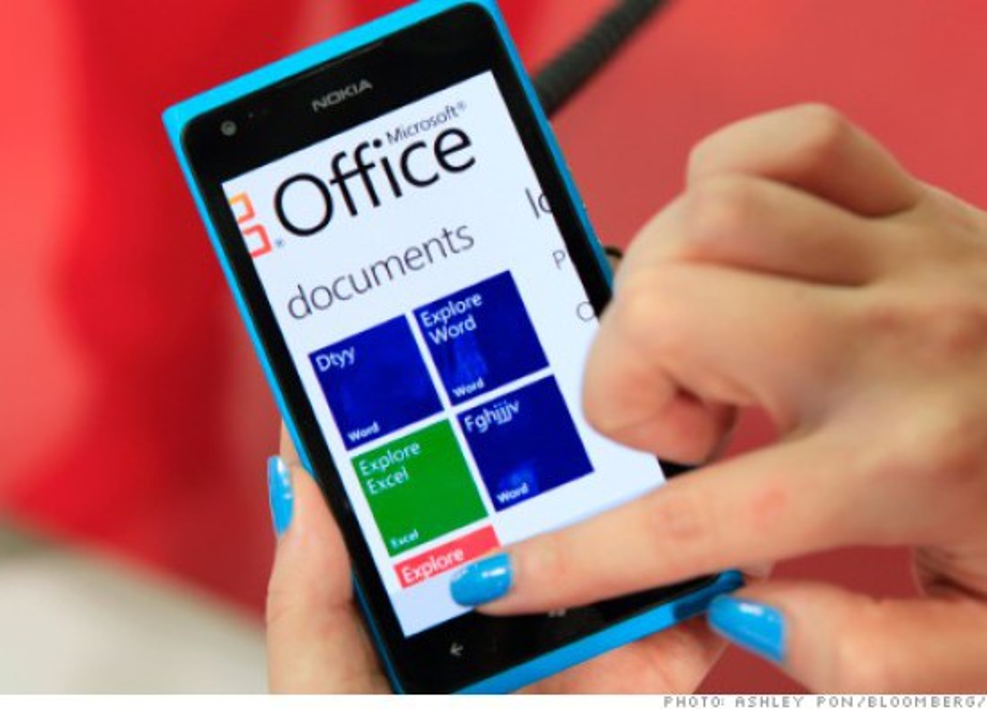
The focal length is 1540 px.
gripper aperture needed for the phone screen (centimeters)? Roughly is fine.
6 centimetres.

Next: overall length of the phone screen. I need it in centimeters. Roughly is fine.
10 centimetres.

